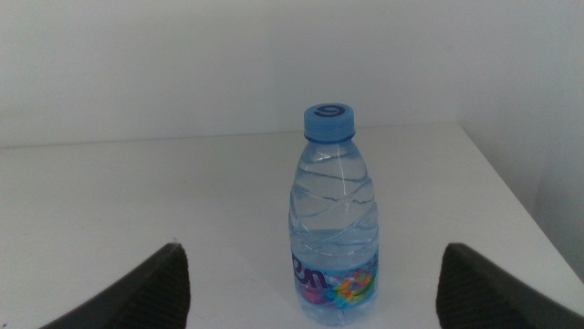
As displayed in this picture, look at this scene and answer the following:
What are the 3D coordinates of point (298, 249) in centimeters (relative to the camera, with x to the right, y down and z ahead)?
(0.5, 6.0, 28.7)

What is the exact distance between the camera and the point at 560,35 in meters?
0.561

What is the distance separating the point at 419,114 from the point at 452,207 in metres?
0.222

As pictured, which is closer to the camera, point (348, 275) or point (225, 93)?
point (348, 275)

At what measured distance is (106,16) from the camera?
1.886 ft

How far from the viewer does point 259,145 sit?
2.013 feet

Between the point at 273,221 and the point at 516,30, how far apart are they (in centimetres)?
42.2

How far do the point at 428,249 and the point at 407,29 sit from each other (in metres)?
0.320

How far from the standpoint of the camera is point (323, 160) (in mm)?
255

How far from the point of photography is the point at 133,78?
0.618 meters

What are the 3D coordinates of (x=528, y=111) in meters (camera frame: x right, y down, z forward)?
(0.352, -0.078, 0.618)

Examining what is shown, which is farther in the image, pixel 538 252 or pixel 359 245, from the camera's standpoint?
pixel 538 252

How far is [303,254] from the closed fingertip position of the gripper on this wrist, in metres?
0.169

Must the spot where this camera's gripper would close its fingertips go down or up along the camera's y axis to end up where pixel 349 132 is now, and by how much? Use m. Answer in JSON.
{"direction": "up", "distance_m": 0.050}

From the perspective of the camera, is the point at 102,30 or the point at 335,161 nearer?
the point at 335,161

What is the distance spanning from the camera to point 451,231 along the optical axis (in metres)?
0.411

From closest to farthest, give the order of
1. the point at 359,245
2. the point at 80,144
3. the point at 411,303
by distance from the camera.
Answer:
the point at 359,245 → the point at 411,303 → the point at 80,144

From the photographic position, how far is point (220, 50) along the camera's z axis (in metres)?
0.592

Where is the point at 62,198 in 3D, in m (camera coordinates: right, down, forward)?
(-0.281, 0.043, 0.507)

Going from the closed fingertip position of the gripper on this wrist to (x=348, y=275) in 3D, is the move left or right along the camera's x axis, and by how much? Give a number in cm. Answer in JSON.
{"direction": "right", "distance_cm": 3.2}

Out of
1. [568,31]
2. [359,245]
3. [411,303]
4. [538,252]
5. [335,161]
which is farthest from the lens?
[568,31]

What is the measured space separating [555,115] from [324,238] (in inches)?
20.25

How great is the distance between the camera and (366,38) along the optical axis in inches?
22.69

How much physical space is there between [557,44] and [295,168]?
0.400 m

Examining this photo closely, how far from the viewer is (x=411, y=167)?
52.7cm

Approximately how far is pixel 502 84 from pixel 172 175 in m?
0.482

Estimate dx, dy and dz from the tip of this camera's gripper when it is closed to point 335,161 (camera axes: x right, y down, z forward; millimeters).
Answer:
(20, -33, 136)
